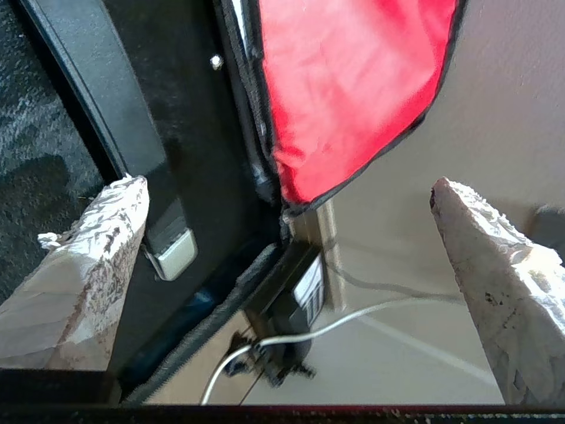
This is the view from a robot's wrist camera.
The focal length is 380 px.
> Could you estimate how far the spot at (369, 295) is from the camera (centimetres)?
72.6cm
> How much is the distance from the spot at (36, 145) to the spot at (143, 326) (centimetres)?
13.4cm
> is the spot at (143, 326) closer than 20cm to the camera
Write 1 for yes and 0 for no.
0
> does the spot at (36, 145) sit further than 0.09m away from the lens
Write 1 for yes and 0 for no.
1
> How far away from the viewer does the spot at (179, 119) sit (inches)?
8.3in
